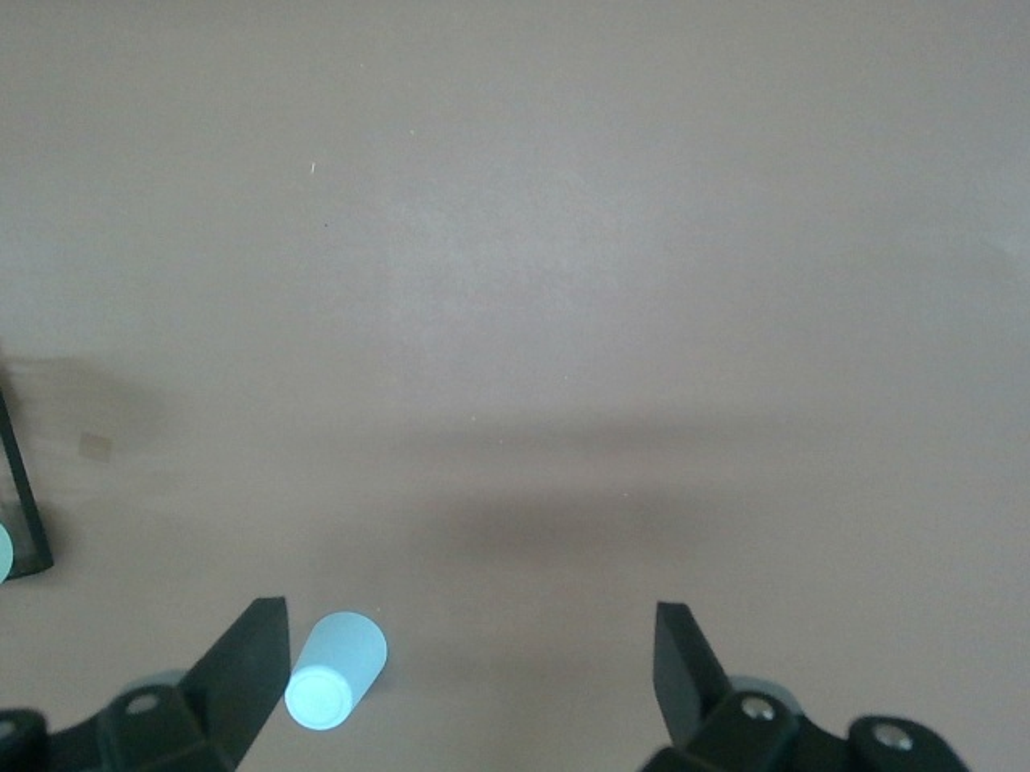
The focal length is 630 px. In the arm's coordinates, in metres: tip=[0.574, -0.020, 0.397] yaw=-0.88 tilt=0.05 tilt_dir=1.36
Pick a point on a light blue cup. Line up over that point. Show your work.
Light blue cup: pixel (341, 660)
Spot straight below the gripper: (516, 420)
Gap right in the image ≈ -0.146 m
Gap up in the image ≈ -0.193 m
Image right, in the arm's axes = (cos(yaw), sin(yaw)) = (cos(-0.88), sin(-0.88)) = (0.637, -0.771)
Image up, in the arm's axes = (-sin(yaw), cos(yaw)) = (0.771, 0.637)
Move = gap right × image right + gap up × image up = -0.146 × (0.637, -0.771) + (-0.193) × (0.771, 0.637) = (-0.242, -0.010) m
Goal = tip + move = (0.574, -0.020) + (-0.242, -0.010) = (0.332, -0.030) m
Length of the move = √((-0.242)² + (-0.010)²) = 0.242 m
Lined up already (within 0.02 m)? 0.242 ≥ 0.02, so no
